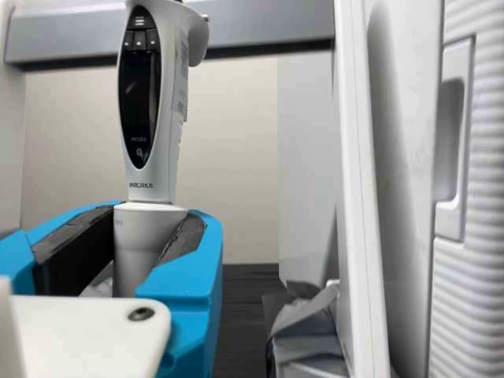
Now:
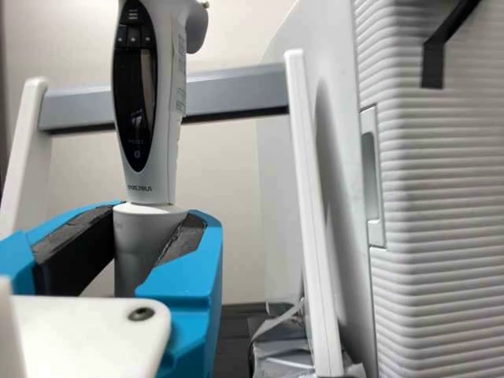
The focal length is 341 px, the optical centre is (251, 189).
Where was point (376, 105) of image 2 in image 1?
[473, 37]
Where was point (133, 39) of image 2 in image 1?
moved
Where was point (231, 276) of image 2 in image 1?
[241, 233]
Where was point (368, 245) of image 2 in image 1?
[433, 234]
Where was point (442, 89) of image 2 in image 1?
out of view
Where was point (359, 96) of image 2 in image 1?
[444, 24]
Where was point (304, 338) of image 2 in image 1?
[334, 334]
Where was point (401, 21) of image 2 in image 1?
out of view
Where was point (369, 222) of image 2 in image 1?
[439, 206]
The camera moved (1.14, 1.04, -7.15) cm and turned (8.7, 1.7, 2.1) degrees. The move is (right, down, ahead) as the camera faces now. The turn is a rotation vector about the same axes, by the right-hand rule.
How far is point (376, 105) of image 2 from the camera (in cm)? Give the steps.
Same point in image 1: (473, 37)
Lens distortion: small
Corrected for the turn = (473, 37) rotated by (-8.7, -1.7, -2.1) degrees = (443, 91)
Parallax in x = 443 - 376 = 67 px
Pixels from centre = 443 - 251 = 192 px
Depth = (focal length * move right - pixels from centre * move ahead) / parallax = (341 * 1.14 - 192 * (-7.15)) / 67 = (388.74 - (-1372.8)) / 67 = 1761.54 / 67 = 26.3 cm
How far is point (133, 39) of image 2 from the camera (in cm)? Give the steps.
Same point in image 1: it moved, so can't triangulate
Depth by eye: about 10.5 cm
